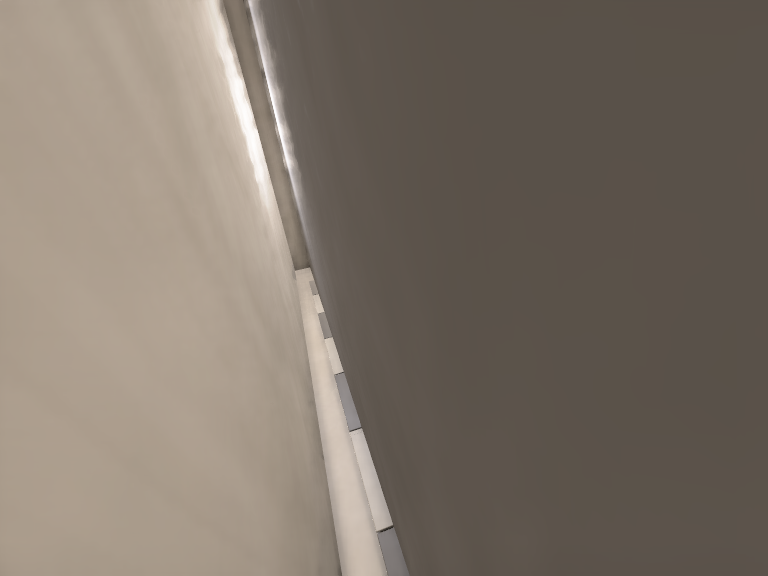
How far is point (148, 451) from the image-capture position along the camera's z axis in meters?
0.174

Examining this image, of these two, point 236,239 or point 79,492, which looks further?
point 236,239

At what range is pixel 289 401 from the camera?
719 mm

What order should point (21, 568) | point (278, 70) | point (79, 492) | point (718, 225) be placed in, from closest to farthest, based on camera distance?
point (718, 225), point (21, 568), point (79, 492), point (278, 70)

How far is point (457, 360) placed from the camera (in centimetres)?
16.9

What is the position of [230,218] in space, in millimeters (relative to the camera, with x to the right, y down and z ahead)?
(-246, -111, 578)

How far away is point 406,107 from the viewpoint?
15.2 cm

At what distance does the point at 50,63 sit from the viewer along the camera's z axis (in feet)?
0.574

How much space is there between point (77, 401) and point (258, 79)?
11.623 feet

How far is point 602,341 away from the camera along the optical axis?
7.8 centimetres

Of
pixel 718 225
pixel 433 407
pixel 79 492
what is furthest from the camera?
pixel 433 407

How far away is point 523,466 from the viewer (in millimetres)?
130

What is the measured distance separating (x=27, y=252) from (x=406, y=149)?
0.495ft

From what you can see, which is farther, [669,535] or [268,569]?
[268,569]

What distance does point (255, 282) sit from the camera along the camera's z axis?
0.672 metres

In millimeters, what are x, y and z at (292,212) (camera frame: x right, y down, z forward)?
(-867, -715, 3419)

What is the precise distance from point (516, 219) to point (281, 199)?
3.503 metres

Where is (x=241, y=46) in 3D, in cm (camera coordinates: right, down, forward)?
(-116.1, -196.8, 294.2)

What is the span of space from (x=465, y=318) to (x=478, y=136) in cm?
7.1

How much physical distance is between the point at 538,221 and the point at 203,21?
1208mm

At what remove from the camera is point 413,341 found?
0.792 ft

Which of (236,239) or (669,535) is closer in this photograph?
(669,535)

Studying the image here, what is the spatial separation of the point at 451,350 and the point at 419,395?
10.4 cm
